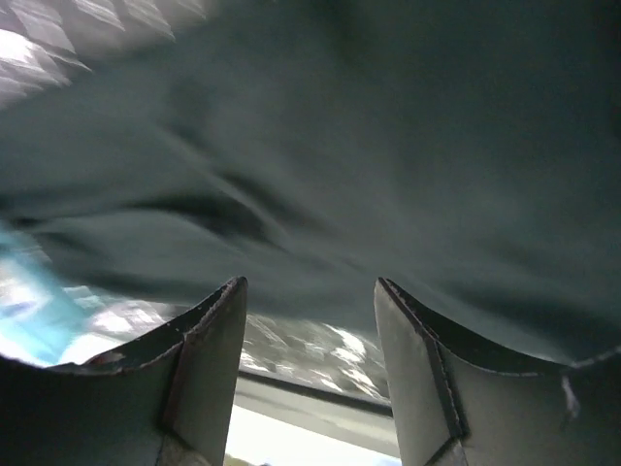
For this image, determine the depth of the point at (510, 268). Give it in meters. A rough figure will do.
0.20 m
The point at (249, 144) is how far from the camera (meters)? A rough figure will do.
0.21 m
How far away from the viewer does the point at (57, 248) sit (meters)? A rough figure will do.
0.46 m
For the point at (16, 284) and the point at (152, 225), whose distance to the camera is larger?
the point at (16, 284)
i need the depth for the point at (39, 318)
Give it in meters. A rough figure will do.
0.53 m
Need depth of the point at (194, 259) from the camera. Give it in meters. A rough figure will do.
0.34 m
